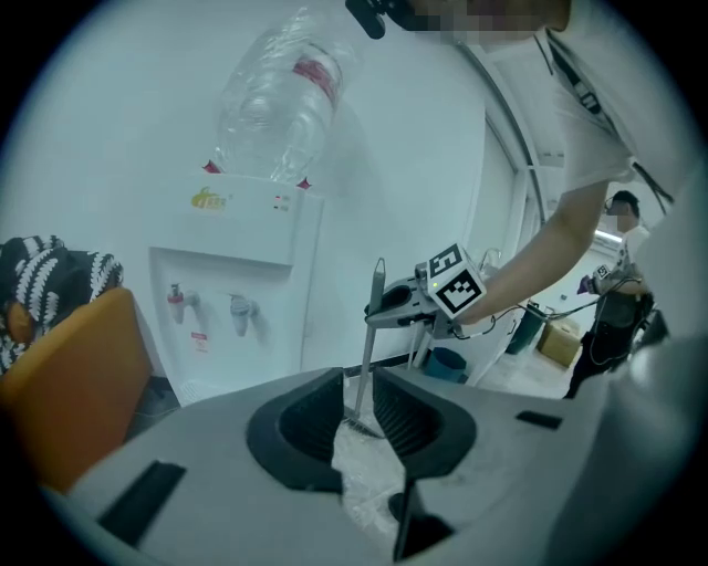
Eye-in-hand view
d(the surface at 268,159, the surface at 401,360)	133.6 cm
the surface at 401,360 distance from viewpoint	117.5 cm
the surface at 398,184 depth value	70.6 cm
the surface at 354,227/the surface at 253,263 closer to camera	the surface at 253,263
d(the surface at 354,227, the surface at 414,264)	42.6 cm
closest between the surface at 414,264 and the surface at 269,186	the surface at 269,186
